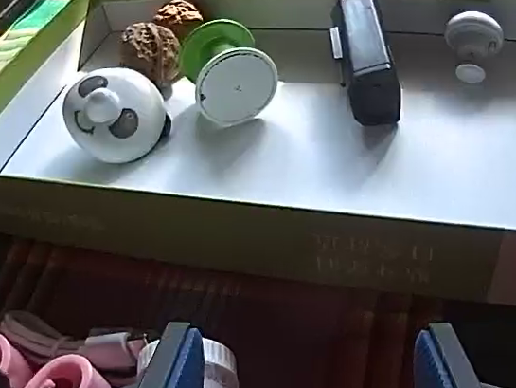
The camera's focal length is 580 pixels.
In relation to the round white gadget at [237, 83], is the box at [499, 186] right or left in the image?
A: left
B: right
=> B
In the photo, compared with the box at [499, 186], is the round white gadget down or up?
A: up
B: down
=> A
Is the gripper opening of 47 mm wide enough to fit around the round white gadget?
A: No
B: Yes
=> B
